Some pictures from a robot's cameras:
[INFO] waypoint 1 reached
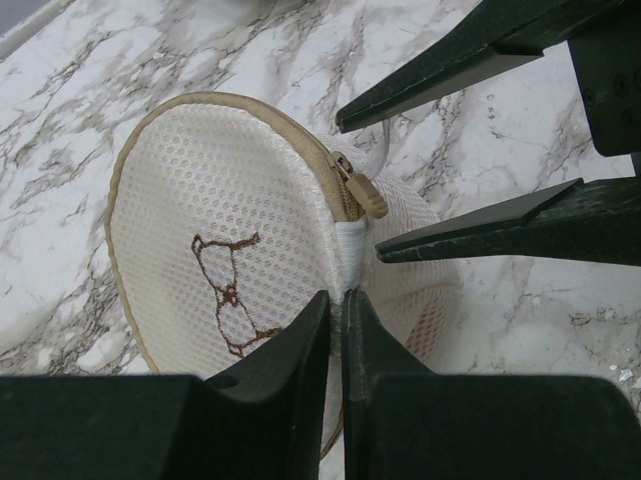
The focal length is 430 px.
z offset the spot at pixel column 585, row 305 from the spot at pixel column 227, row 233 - 9.1 cm
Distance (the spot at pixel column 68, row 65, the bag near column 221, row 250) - 39.4 cm
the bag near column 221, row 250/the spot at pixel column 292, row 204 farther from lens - the bag near column 221, row 250
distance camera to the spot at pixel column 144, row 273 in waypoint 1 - 21.8 cm
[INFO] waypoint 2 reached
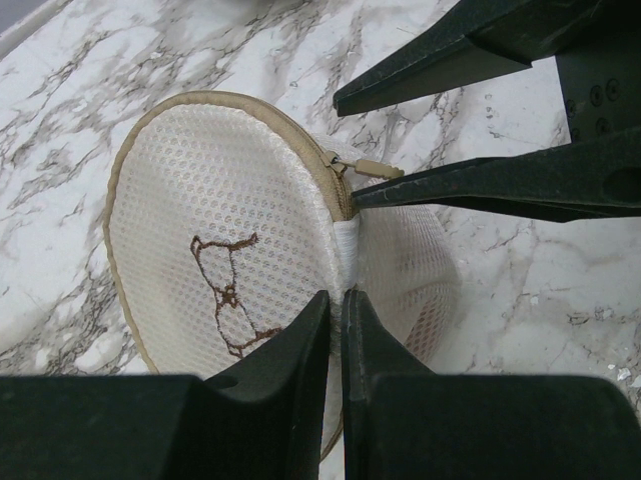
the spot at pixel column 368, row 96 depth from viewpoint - 13.3 cm
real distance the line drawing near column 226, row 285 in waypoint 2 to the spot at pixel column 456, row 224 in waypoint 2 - 18.8 cm
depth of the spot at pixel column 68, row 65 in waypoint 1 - 45.9 cm
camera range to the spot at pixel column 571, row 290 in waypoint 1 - 27.3 cm
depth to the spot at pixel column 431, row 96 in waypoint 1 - 11.8 cm
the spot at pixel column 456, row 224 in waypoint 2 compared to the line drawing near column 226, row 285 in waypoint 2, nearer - the line drawing near column 226, row 285 in waypoint 2
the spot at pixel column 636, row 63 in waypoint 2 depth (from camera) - 10.7 cm
